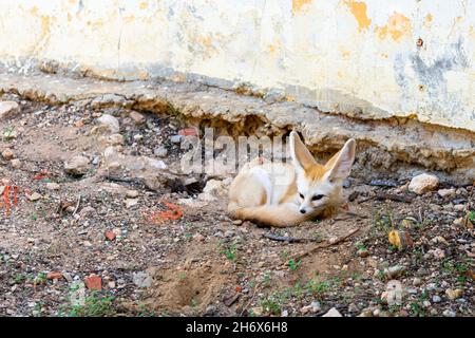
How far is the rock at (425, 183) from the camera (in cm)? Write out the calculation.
Edge pixels: (408, 189), (438, 177)
Real size ≈ 22.3 cm
Apparent size = sqrt((438 - 408)^2 + (189 - 177)^2) = 32 px
Focal length ≈ 810 px
Depth = focal length * real size / apparent size = 810 * 22.3 / 32 = 564.5 cm
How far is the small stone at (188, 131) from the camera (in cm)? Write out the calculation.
Edge pixels: (178, 132), (197, 131)
Real size ≈ 15.7 cm
Apparent size = sqrt((197 - 178)^2 + (132 - 131)^2) = 19 px
Depth = focal length * real size / apparent size = 810 * 15.7 / 19 = 669.3 cm
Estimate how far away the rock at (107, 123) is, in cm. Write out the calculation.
Edge pixels: (98, 117), (119, 131)
Real size ≈ 20.5 cm
Apparent size = sqrt((119 - 98)^2 + (131 - 117)^2) = 25 px
Depth = focal length * real size / apparent size = 810 * 20.5 / 25 = 664.2 cm
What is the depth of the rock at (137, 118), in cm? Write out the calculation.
Edge pixels: (131, 111), (143, 122)
Real size ≈ 13.7 cm
Apparent size = sqrt((143 - 131)^2 + (122 - 111)^2) = 16 px
Depth = focal length * real size / apparent size = 810 * 13.7 / 16 = 693.6 cm
